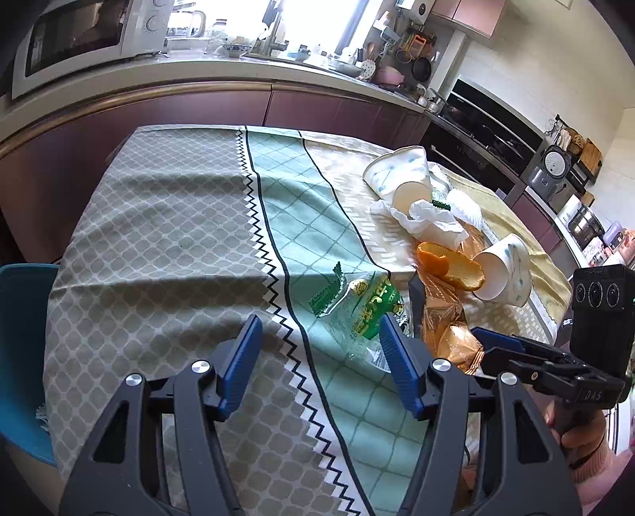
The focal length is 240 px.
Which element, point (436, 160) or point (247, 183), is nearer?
point (247, 183)

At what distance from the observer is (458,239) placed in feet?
0.73

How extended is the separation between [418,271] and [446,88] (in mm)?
2260

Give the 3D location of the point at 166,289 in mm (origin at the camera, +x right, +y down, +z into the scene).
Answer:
(-91, 19, 123)

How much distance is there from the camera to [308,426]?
0.10 meters

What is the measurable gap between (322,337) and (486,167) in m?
1.82

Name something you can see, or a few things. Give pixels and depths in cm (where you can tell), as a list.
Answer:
- microwave (79, 36)
- blue chair (20, 337)
- patterned cloth (178, 238): 15.5 cm
- kitchen counter (198, 76): 35.7 cm
- green clear wrapper (356, 306)

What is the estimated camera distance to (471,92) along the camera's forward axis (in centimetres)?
142.1

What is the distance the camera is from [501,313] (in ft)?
0.75

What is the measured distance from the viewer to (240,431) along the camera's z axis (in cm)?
9.2

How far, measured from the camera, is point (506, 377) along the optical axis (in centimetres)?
6.1

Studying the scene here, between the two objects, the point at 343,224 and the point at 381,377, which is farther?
the point at 343,224

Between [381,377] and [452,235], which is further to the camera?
[452,235]

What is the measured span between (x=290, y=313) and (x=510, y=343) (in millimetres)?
188

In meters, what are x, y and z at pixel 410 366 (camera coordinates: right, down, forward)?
(0.034, 0.041, 0.081)

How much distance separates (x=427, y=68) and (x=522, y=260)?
2.28 metres

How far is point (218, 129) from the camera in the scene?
0.917 ft

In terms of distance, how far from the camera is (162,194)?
0.17m
